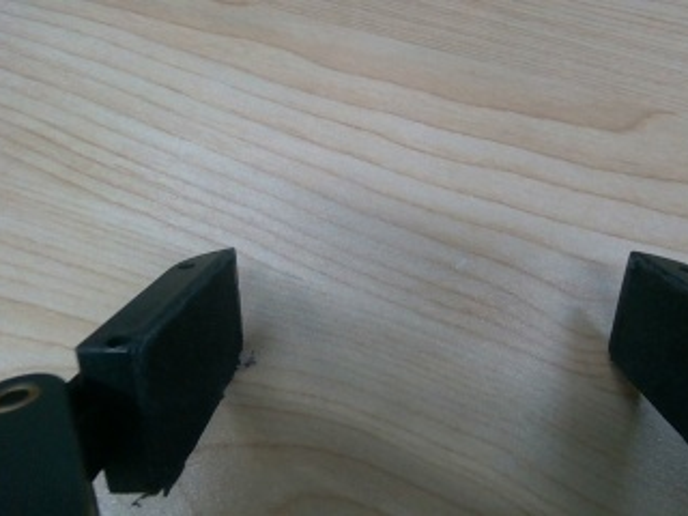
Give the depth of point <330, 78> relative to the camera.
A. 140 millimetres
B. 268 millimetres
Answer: A.
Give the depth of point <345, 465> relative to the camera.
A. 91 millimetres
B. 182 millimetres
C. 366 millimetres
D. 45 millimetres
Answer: A.
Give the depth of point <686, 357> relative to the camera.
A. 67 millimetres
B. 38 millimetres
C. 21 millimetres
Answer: A.
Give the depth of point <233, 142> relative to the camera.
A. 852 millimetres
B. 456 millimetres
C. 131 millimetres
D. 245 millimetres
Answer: C.
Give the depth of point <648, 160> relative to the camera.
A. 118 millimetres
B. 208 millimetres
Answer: A.
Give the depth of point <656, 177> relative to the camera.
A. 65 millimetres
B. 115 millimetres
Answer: B.
